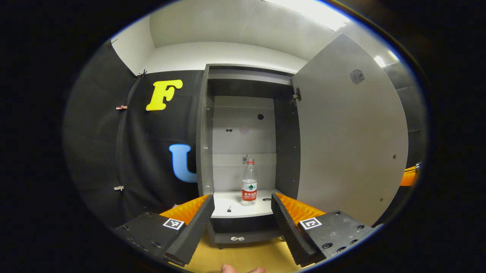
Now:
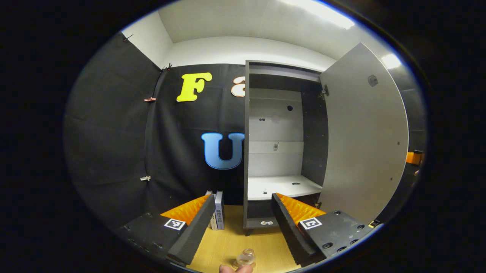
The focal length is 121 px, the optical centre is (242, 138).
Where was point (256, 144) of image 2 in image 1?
[222, 157]
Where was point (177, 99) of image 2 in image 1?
[147, 108]
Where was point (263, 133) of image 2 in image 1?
[230, 145]
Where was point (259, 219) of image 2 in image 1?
[230, 235]
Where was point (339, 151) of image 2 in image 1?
[314, 166]
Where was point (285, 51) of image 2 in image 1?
[263, 57]
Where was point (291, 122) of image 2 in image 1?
[262, 132]
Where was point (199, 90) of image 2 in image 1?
[168, 98]
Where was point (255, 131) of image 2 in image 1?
[221, 143]
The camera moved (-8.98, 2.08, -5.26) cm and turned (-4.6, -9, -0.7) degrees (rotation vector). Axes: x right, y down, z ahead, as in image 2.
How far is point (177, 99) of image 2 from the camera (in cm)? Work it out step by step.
In image 1: (147, 108)
Lens distortion: too large to triangulate
Depth ≈ 85.3 cm
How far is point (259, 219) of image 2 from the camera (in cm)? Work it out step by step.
In image 1: (230, 235)
Lens distortion: too large to triangulate
Depth ≈ 49.9 cm
